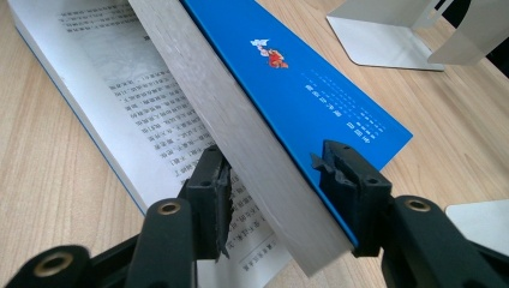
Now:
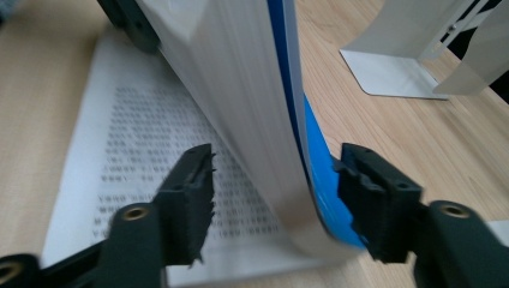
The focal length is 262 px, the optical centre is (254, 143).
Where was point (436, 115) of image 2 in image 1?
[430, 88]
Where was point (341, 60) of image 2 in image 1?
[327, 27]
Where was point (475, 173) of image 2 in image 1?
[472, 149]
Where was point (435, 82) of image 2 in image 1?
[429, 52]
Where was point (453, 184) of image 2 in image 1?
[448, 161]
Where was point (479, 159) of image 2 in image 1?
[475, 134]
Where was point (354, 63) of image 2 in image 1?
[342, 31]
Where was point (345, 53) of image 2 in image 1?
[332, 20]
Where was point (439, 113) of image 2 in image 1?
[434, 85]
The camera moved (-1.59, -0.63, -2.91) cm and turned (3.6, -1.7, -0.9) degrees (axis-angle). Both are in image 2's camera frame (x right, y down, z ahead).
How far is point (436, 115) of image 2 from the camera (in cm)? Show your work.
Same point in image 1: (430, 88)
Lens distortion: small
Without the rotation = (430, 88) rotated by (-3.6, 1.7, 0.9) degrees = (440, 107)
Shift in y = 107 − 115 = -8 px, too small to triangulate
Depth ≈ 30.8 cm
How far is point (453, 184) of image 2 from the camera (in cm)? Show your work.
Same point in image 1: (448, 161)
Lens distortion: small
Without the rotation = (448, 161) rotated by (-3.6, 1.7, 0.9) degrees = (461, 181)
Shift in x = 461 − 453 = 8 px, too small to triangulate
Depth ≈ 24.4 cm
